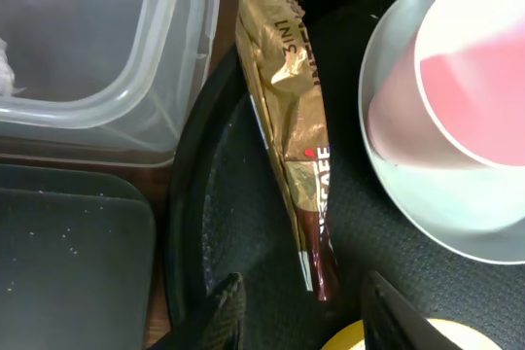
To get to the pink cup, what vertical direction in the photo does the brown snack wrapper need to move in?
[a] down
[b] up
a
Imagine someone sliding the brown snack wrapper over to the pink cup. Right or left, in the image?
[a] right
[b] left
a
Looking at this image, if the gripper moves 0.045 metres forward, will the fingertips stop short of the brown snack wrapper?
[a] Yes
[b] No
a
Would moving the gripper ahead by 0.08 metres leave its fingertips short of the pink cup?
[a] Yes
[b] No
b
